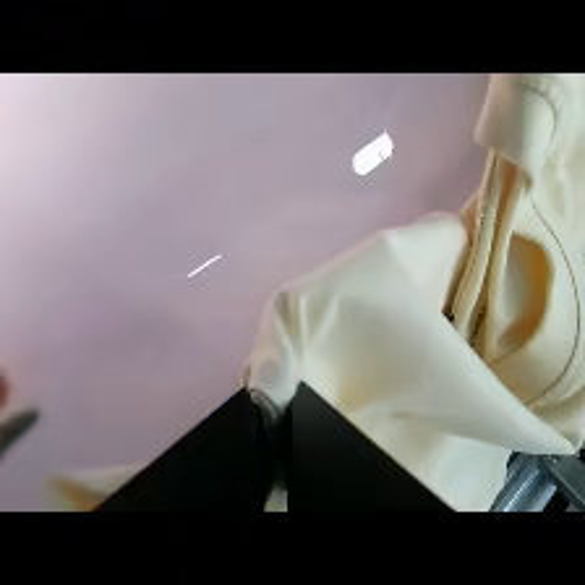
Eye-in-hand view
the surface at (557,487) depth estimate (cm) = 55.9
